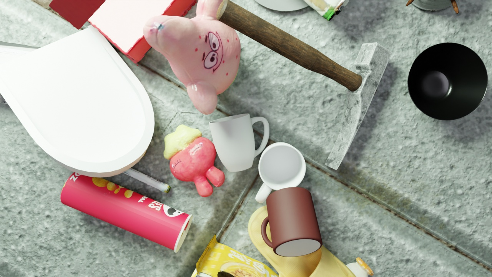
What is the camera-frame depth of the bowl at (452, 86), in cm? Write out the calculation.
Opposite edges: (407, 81), (487, 81)
Physical span across the line of sight ≈ 13.4 cm
Span in the image = 487 − 407 = 80 px
Focal length ≈ 350 px
Distance = focal length × physical span / span in the image = 350 × 13.4 / 80 = 58.6 cm
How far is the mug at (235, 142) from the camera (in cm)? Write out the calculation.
Opposite edges: (210, 132), (269, 132)
Physical span across the line of sight ≈ 10.3 cm
Span in the image = 269 − 210 = 59 px
Distance = focal length × physical span / span in the image = 350 × 10.3 / 59 = 61.1 cm
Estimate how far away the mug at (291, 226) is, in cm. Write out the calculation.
Opposite edges: (291, 187), (291, 256)
Physical span across the line of sight ≈ 10.8 cm
Span in the image = 256 − 187 = 69 px
Distance = focal length × physical span / span in the image = 350 × 10.8 / 69 = 54.8 cm
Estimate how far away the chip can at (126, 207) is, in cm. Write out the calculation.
Opposite edges: (65, 182), (186, 235)
Physical span across the line of sight ≈ 23.5 cm
Span in the image = √((186 − 65)² + (235 − 182)²) = 132 px
Distance = focal length × physical span / span in the image = 350 × 23.5 / 132 = 62.3 cm
